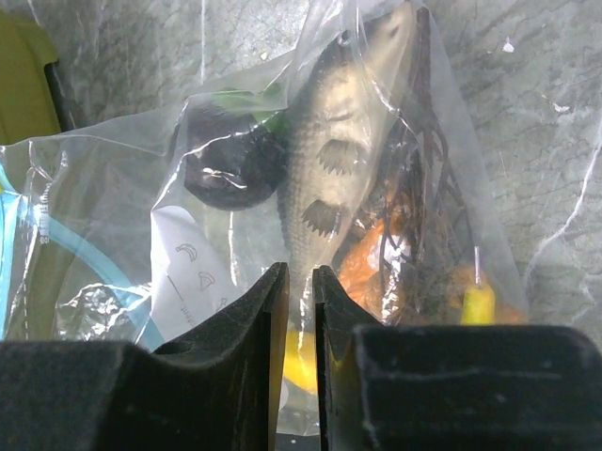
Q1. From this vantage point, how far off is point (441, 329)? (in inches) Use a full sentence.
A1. Point (441, 329) lies at roughly 1.4 in from the camera.

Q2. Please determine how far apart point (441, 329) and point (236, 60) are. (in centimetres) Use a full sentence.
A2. The actual distance between point (441, 329) and point (236, 60) is close to 25.4 cm.

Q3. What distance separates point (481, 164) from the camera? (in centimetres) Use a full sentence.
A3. Point (481, 164) lies at roughly 19.9 cm from the camera.

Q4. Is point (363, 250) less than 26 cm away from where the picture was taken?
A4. yes

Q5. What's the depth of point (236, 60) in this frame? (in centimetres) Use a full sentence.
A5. Relative to the camera, point (236, 60) sits at a depth of 25.6 cm.

